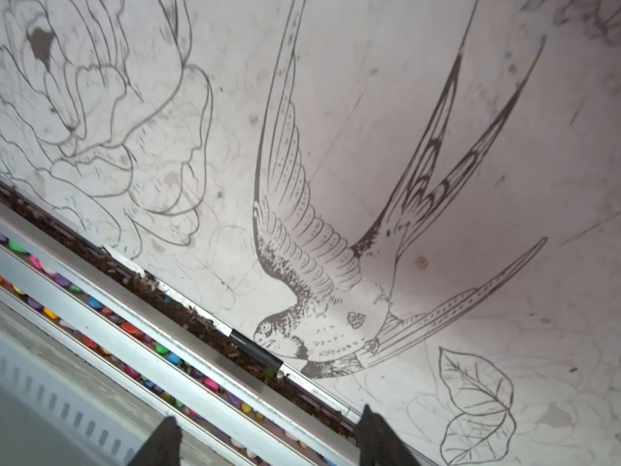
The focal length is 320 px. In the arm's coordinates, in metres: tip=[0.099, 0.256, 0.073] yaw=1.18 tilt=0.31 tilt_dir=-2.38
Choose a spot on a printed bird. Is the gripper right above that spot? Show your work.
Printed bird: at (342, 330)
Where the gripper would land: (305, 317)
Error right in the picture ≈ 0.019 m
Error up in the picture ≈ -0.003 m
Picture right, in the arm's axes = (cos(yaw), sin(yaw)) = (cos(1.18), sin(1.18)) = (0.381, 0.925)
Picture up, in the arm's axes = (-sin(yaw), cos(yaw)) = (-0.925, 0.381)
Move = error right × picture right + error up × picture up = 0.019 × (0.381, 0.925) + (-0.003) × (-0.925, 0.381) = (0.010, 0.016) m
Target = tip + move = (0.099, 0.256) + (0.010, 0.016) = (0.109, 0.272) m
Length of the move = √(0.010² + 0.016²) = 0.019 m
Lined up (within 0.02 m)? 0.019 < 0.02, so yes
